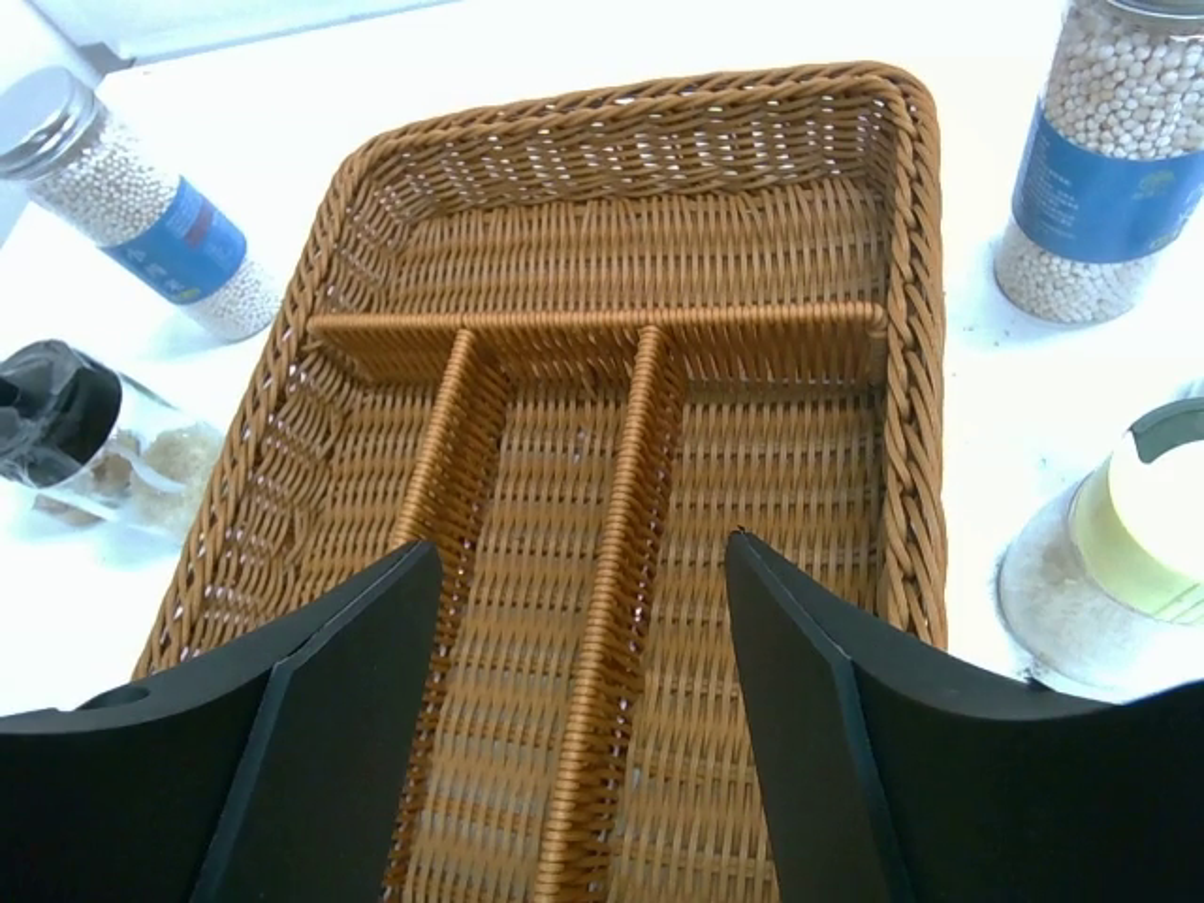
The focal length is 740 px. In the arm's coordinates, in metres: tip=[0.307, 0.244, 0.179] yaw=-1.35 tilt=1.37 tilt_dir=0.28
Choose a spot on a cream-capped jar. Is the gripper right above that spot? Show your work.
Cream-capped jar: pixel (1129, 546)
Where the gripper would land: (721, 689)
Error right in the image ≈ 0.114 m
Error up in the image ≈ 0.007 m
Image right, in the arm's axes = (cos(yaw), sin(yaw)) = (cos(-1.35), sin(-1.35)) = (0.219, -0.976)
Image up, in the arm's axes = (-sin(yaw), cos(yaw)) = (0.976, 0.219)
Move = error right × image right + error up × image up = 0.114 × (0.219, -0.976) + 0.007 × (0.976, 0.219) = (0.032, -0.110) m
Goal = tip + move = (0.307, 0.244) + (0.032, -0.110) = (0.339, 0.134) m
Distance to move = √(0.032² + (-0.110)²) = 0.115 m
Lined up (within 0.02 m)? 0.115 ≥ 0.02, so no
